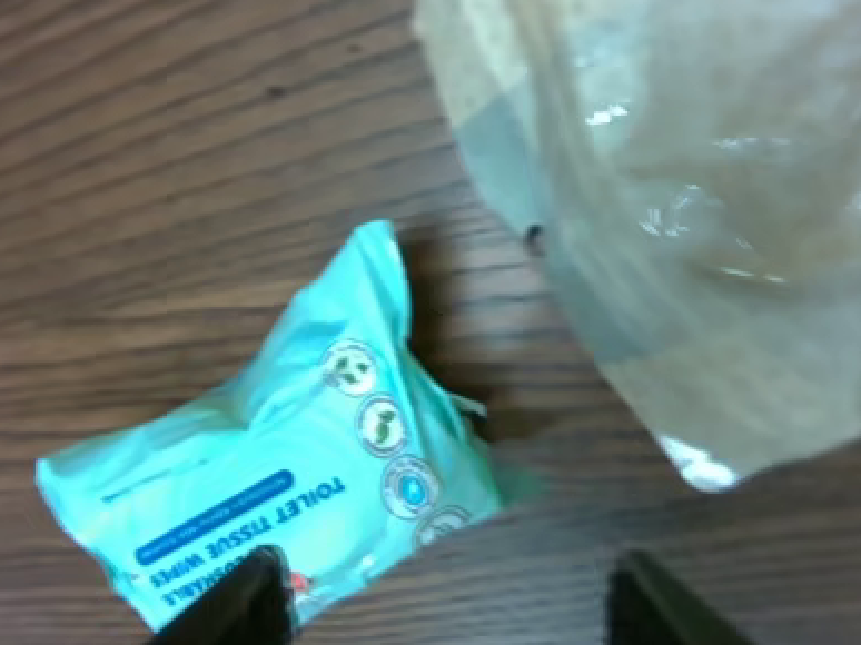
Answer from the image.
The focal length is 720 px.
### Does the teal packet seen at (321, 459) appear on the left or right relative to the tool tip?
left

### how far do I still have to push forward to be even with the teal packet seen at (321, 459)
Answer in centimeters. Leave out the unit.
6.6

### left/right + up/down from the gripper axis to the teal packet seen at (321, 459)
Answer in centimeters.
2.9 to the left, 2.6 down

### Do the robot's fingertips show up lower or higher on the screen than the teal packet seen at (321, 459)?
lower

